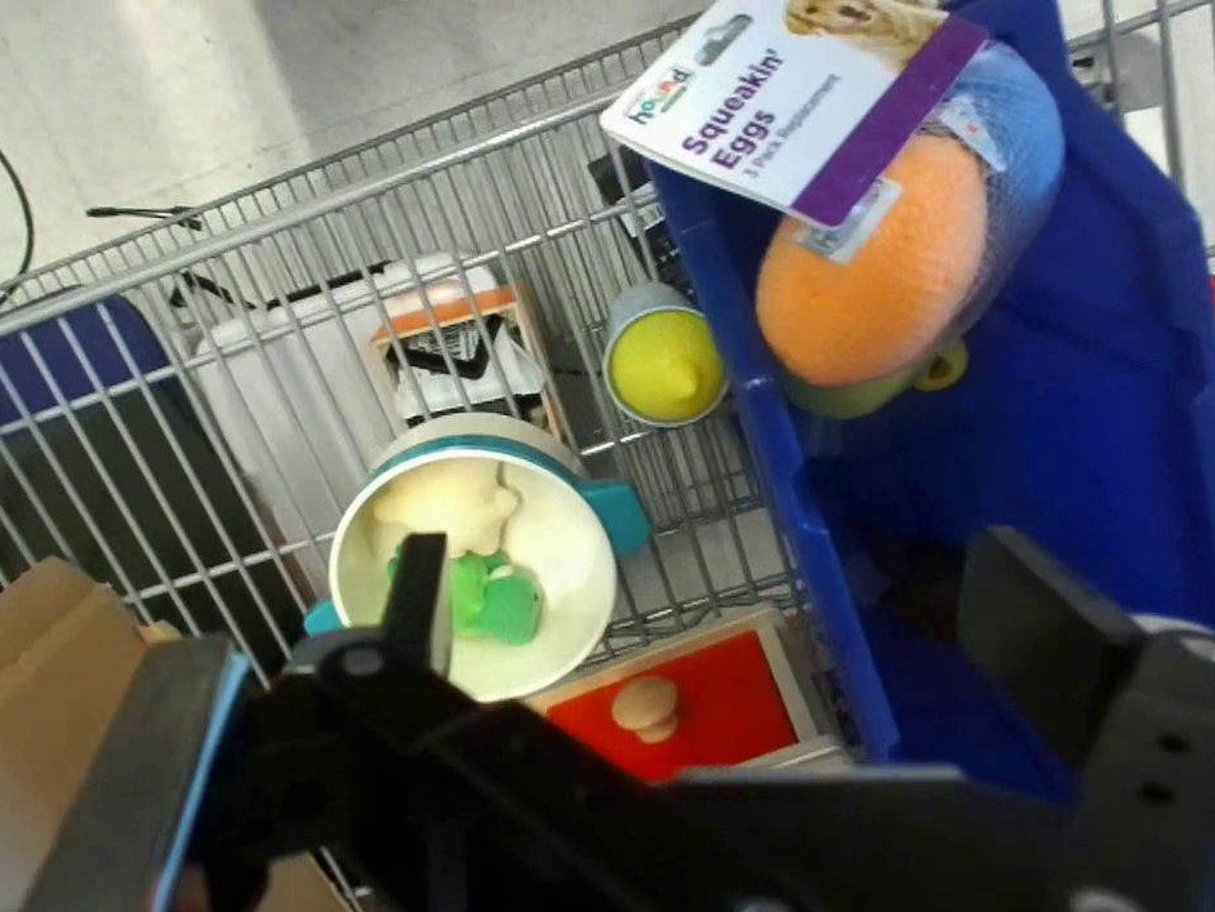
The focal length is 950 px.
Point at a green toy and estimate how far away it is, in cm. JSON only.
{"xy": [493, 588], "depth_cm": 44.4}
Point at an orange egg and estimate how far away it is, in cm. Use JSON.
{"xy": [854, 317], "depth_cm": 26.5}
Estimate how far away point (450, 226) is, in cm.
97.3
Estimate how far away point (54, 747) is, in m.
0.44
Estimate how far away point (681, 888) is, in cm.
7.1
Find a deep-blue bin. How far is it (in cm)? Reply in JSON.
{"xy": [1072, 446], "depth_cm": 36.9}
